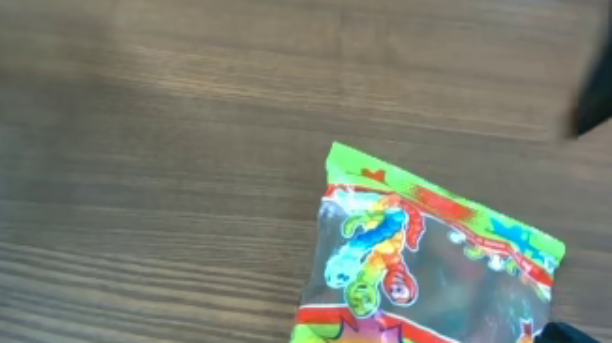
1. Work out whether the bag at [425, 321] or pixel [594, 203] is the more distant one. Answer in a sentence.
Of the bag at [425, 321] and pixel [594, 203], the more distant from the viewpoint is pixel [594, 203].
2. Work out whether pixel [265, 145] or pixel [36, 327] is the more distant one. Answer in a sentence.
Of pixel [265, 145] and pixel [36, 327], the more distant from the viewpoint is pixel [265, 145].
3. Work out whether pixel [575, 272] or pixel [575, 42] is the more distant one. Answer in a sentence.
Of pixel [575, 272] and pixel [575, 42], the more distant from the viewpoint is pixel [575, 42].
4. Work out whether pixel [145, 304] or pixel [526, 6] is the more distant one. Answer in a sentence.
Of pixel [145, 304] and pixel [526, 6], the more distant from the viewpoint is pixel [526, 6].
